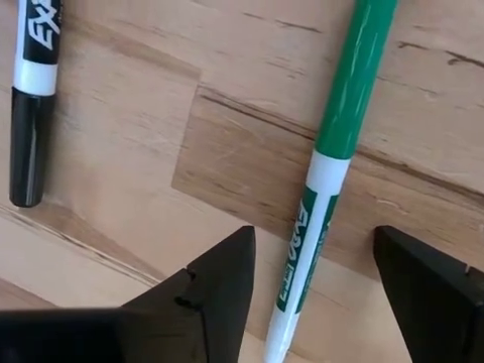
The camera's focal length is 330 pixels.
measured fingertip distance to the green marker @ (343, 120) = 4.2 centimeters
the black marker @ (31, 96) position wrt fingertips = left 8.8 centimeters, up 4.6 centimeters, forward 0.3 centimeters
